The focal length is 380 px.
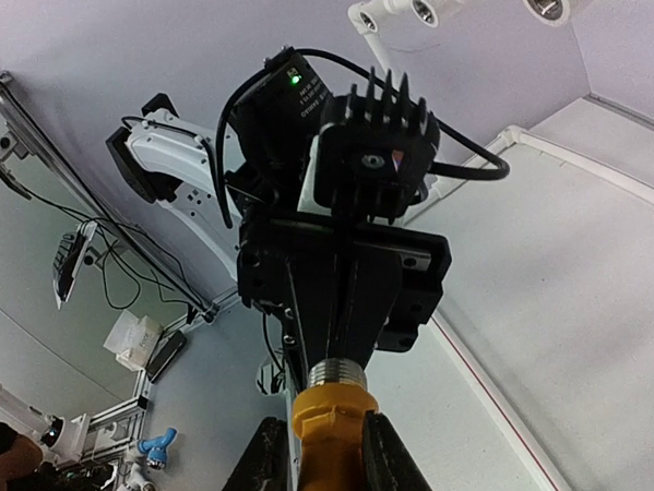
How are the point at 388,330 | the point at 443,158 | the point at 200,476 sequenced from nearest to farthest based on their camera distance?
the point at 388,330, the point at 200,476, the point at 443,158

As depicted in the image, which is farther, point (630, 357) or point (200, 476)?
point (200, 476)

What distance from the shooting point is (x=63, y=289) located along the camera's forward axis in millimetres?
618

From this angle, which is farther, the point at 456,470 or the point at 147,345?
the point at 147,345

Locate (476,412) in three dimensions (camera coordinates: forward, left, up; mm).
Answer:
(400, -181, -202)

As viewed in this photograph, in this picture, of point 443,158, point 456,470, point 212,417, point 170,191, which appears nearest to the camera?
point 456,470

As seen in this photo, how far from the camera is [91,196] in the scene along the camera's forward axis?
2.236 ft

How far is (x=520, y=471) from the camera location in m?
0.318

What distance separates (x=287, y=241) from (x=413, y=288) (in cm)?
6.8

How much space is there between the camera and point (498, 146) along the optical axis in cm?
70.7

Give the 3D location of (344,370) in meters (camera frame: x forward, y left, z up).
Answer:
(0.119, -0.006, -0.041)

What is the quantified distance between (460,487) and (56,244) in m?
1.505

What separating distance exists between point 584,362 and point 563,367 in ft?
0.087

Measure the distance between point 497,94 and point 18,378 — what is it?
2334 mm

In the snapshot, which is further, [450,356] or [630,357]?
[450,356]

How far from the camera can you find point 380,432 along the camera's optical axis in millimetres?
81

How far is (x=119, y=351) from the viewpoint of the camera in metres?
0.877

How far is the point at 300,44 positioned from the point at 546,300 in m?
0.564

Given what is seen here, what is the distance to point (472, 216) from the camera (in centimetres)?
64.0

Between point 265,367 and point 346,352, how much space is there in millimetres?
565

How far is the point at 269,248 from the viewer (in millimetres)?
169

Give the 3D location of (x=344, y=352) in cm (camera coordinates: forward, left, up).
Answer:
(14.0, -0.7, -4.1)

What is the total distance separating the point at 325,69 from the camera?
621mm
